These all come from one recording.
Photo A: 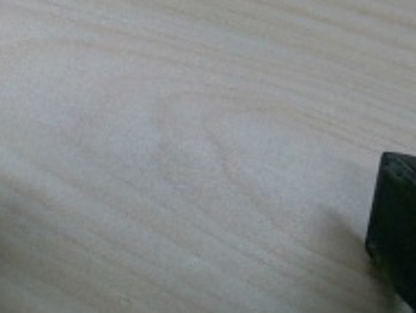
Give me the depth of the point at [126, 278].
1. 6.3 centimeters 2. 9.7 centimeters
2
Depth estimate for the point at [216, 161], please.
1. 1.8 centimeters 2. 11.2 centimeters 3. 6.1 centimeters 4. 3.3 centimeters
2
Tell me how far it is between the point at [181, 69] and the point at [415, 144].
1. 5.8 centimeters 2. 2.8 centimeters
1
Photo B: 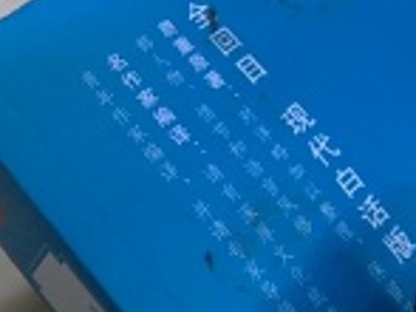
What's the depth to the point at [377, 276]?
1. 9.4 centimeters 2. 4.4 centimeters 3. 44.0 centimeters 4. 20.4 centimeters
1
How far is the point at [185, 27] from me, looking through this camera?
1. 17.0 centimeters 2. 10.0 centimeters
2
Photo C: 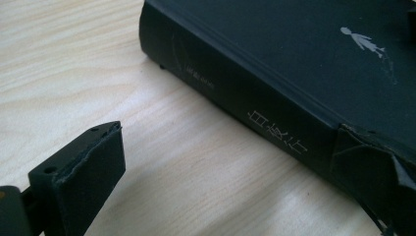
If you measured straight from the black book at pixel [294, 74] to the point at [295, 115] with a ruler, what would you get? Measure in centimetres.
1.8 centimeters.
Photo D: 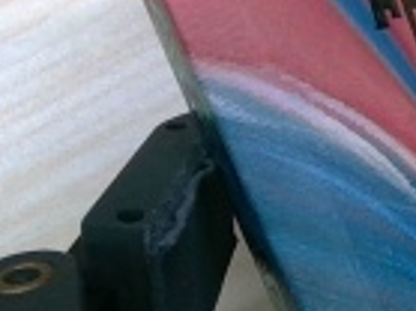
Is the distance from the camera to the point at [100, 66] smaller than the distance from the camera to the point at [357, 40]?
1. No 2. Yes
1
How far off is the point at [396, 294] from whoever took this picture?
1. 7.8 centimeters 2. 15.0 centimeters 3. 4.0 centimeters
1
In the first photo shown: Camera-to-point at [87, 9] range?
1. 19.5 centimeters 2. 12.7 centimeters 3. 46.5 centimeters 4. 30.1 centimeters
2
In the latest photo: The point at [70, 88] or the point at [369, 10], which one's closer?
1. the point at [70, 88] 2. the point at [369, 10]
2
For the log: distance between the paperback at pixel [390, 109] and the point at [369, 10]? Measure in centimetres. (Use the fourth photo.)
1.6 centimeters.
